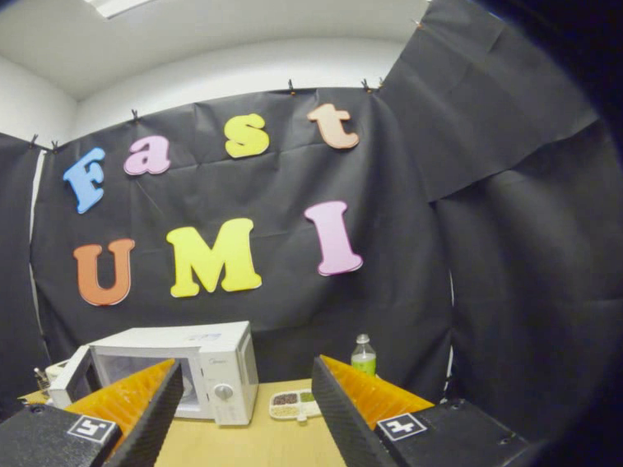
Judging by depth only, is the point at (351, 126) nearer to the viewer than the point at (440, 366)? (yes/no)
No.
Judging by depth only, is the point at (106, 86) nearer to the viewer than the point at (162, 217)? (yes/no)
No.
Judging by depth only, is the point at (146, 104) nearer to the viewer than the point at (273, 229)? (yes/no)
No.
